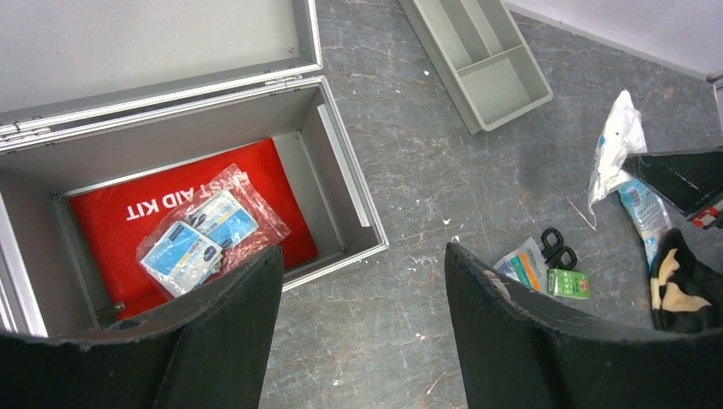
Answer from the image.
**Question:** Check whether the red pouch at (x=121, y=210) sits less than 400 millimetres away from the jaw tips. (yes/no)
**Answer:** Yes.

